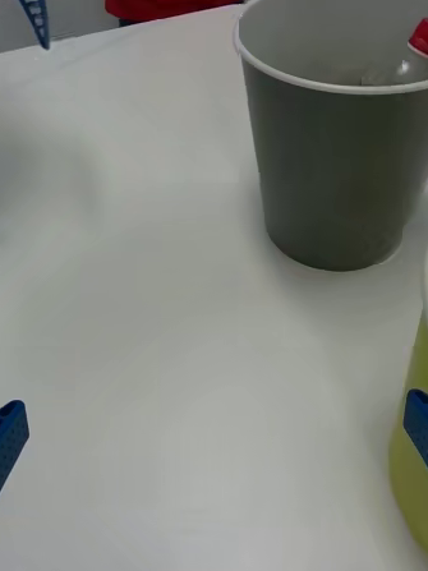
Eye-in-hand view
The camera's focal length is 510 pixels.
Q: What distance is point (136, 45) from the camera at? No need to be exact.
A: 0.87m.
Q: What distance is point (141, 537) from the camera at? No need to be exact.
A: 0.39m.
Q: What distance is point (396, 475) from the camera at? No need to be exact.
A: 0.38m.
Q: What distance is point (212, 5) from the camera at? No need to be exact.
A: 1.20m.
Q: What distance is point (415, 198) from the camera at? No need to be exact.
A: 0.47m.
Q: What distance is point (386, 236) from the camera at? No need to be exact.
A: 0.49m.
